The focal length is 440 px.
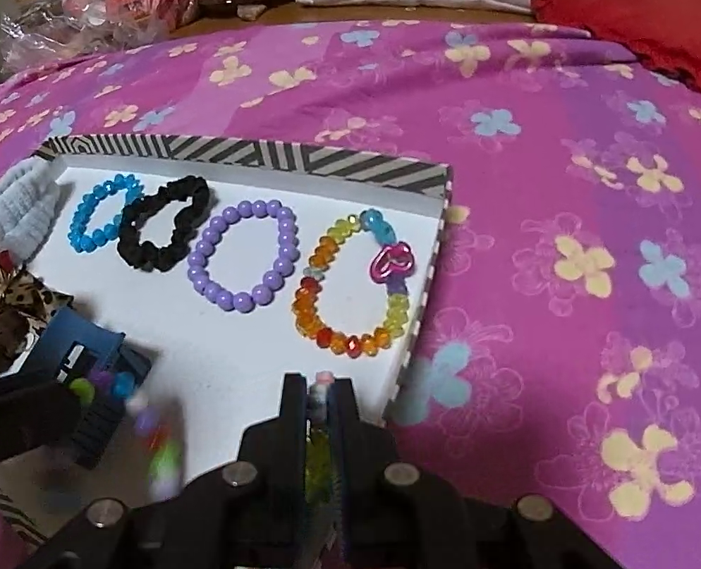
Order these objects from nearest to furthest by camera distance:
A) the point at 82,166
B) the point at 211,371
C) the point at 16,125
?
1. the point at 211,371
2. the point at 82,166
3. the point at 16,125

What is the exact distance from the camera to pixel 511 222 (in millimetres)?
225

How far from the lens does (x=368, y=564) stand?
69mm

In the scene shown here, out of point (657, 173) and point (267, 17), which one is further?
point (267, 17)

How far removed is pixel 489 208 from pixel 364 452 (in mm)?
180

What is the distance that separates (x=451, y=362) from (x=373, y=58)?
289mm

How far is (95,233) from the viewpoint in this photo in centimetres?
24.2

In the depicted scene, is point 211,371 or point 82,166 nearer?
point 211,371

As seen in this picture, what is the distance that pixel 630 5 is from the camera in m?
0.356

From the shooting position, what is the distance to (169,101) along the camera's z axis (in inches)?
14.52

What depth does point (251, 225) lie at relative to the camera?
0.786 feet

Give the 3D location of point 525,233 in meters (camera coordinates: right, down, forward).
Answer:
(0.095, -0.027, 0.219)

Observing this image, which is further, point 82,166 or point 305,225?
point 82,166

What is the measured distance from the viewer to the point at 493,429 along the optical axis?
160mm

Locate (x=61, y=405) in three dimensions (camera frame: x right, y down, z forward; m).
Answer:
(-0.090, 0.039, 0.109)

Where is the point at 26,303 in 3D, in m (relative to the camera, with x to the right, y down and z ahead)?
(-0.179, 0.011, 0.191)

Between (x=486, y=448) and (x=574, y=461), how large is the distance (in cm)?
3.9

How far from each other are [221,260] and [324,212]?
0.206 feet

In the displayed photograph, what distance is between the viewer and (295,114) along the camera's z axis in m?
0.291

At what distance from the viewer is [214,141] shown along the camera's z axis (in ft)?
0.784

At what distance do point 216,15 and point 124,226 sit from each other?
610mm

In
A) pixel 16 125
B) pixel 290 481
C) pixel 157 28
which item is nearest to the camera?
pixel 290 481

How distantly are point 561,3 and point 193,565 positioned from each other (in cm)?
65.3
